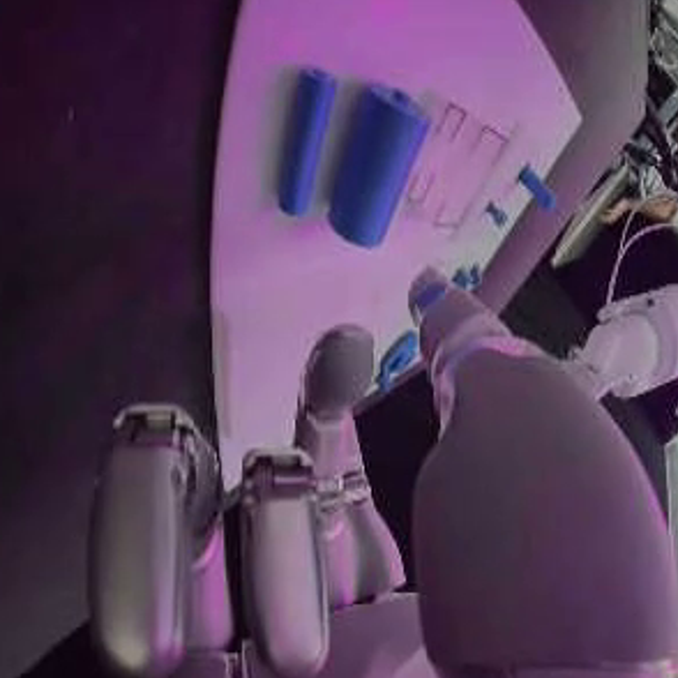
Q: Estimate the camera's range to the surface at x=204, y=107. I need it in cm. Roughly is fine. Digits only.
A: 10
Q: Find out if the cylinders at x=374, y=164 is farther than 30 centimetres from the camera
A: no
Q: camera to the surface at x=395, y=289 longer than camera to the surface at x=402, y=231?
A: yes
Q: Please report the distance between the lens and the surface at x=190, y=386. I need it in cm. Roughly is fine. Digits only.
A: 18
Q: Where along the depth axis is the surface at x=515, y=107, counting from the camera, in cm? Roughly is fine. Digits only.
A: 20
Q: How far away from the viewer does the surface at x=190, y=192 sit, in cm? Roughly is fine. Digits only.
A: 12
Q: Estimate how far from the lens the surface at x=222, y=199 is. I need it in cm. Roughly is fine. Digits only.
A: 13
Q: How far from the surface at x=222, y=199 is the cylinders at x=374, y=164, in cm? Roughly is fine. Digits only.
A: 6
